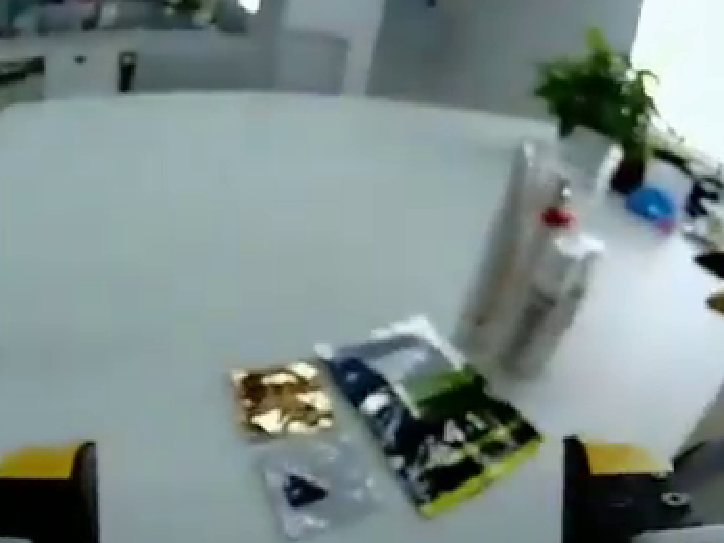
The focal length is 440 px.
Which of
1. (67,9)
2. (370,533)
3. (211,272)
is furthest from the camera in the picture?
(67,9)

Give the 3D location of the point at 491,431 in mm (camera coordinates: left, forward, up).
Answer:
(-95, 297, -115)

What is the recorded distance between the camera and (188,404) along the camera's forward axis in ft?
0.89

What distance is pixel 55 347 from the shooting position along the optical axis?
0.895ft

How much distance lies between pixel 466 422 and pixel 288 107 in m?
0.89

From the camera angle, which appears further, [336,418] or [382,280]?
[382,280]

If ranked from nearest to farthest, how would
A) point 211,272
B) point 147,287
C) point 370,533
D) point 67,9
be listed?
1. point 370,533
2. point 147,287
3. point 211,272
4. point 67,9

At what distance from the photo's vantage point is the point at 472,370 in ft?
1.15

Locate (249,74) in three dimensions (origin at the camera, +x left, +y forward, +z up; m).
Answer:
(0.341, 1.253, 0.614)

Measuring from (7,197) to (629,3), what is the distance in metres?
2.77

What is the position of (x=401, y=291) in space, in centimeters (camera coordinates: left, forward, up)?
(-3.9, 43.6, -2.0)

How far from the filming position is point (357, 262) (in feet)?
1.52

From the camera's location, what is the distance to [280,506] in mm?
225

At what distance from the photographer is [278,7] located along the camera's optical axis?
2.39m

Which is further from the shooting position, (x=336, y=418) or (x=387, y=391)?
(x=387, y=391)

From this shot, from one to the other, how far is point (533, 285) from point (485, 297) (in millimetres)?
42

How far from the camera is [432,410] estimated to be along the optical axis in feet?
1.00

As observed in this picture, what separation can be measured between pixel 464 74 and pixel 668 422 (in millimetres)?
2976

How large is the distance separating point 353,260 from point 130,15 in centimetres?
457.1

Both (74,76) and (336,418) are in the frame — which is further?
(74,76)

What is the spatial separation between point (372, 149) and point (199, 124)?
1.110ft

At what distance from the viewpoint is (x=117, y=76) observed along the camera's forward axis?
1.78 metres

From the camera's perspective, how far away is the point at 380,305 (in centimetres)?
40.8
